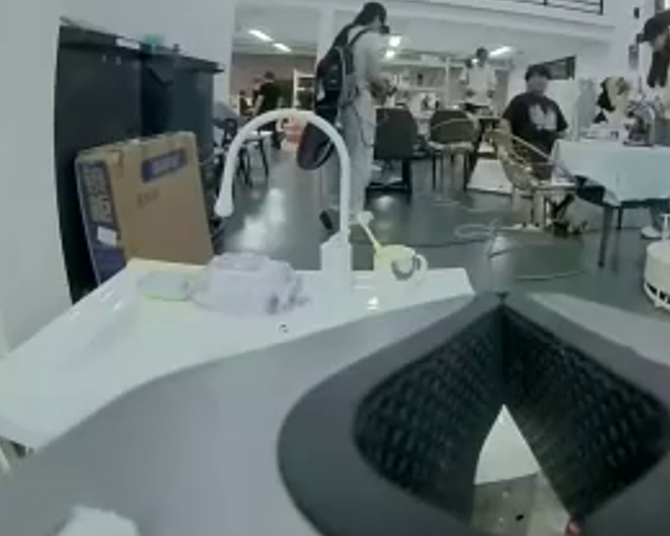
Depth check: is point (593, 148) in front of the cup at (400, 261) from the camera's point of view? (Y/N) N.
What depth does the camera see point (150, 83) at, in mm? 1792 mm.
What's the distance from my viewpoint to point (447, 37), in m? 5.602 m.
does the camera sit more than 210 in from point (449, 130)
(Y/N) N.
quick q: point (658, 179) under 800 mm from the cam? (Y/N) N.
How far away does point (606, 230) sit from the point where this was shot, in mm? 1789 mm.
